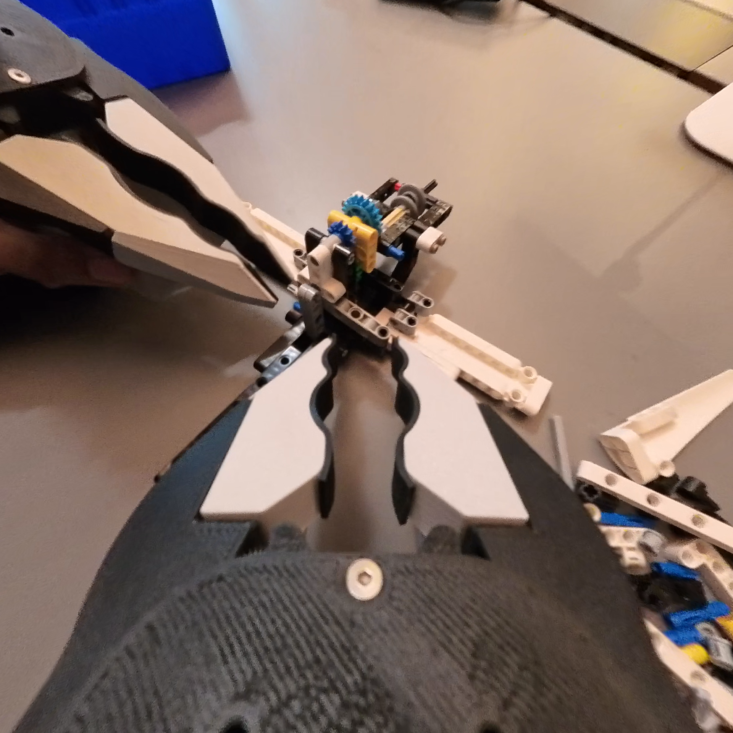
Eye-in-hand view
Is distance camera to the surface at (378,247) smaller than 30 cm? yes
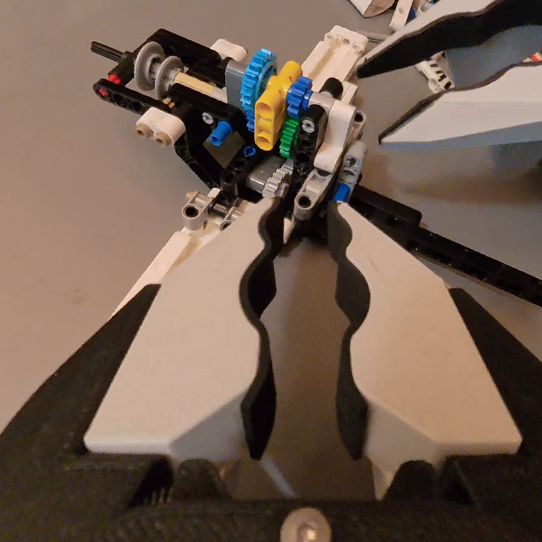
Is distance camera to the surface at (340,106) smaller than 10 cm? no
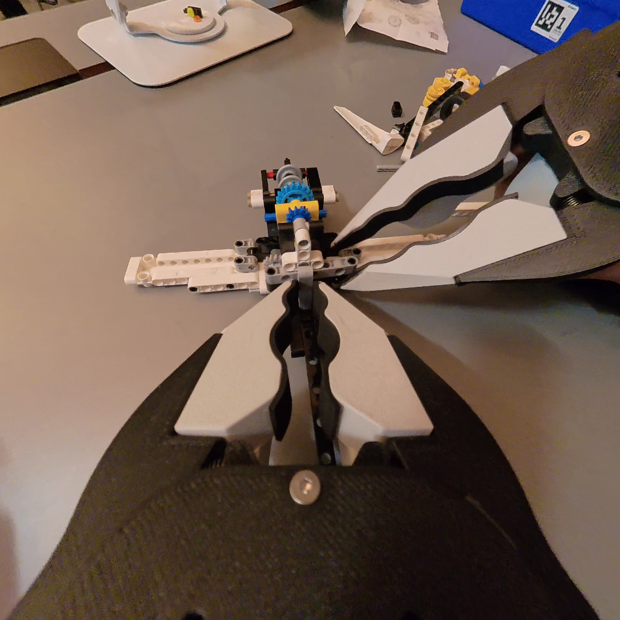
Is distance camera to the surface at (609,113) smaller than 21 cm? yes
